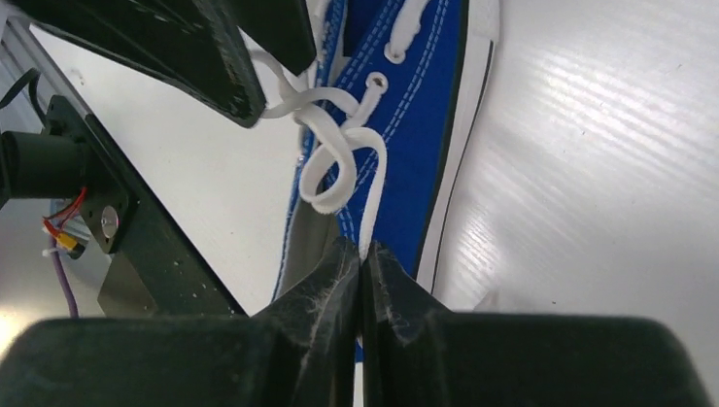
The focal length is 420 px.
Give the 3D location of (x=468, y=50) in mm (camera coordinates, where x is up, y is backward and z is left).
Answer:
(72, -193, -51)

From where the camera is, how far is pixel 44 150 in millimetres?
384

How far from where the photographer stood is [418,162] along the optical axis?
18.8cm

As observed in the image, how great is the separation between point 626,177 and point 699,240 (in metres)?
0.035

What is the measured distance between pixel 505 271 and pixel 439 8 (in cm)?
12.6

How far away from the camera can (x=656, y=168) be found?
0.167 meters

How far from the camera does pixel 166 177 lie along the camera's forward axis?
0.360m

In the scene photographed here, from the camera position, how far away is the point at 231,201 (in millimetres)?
312

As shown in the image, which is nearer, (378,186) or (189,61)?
(189,61)

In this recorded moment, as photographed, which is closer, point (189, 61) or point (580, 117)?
point (189, 61)

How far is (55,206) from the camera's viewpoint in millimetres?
441

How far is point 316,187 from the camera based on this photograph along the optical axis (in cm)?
15.8

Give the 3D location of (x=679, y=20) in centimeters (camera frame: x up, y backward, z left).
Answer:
(7.3, -16.1, -12.8)

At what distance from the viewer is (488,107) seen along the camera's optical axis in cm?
20.5

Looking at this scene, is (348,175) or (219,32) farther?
(348,175)

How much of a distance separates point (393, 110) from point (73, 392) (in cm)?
16.4

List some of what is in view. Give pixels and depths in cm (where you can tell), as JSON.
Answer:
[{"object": "shoe", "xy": [435, 100], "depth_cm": 18.5}, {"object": "half-knotted laces", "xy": [333, 158]}]

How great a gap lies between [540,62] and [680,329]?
0.127m
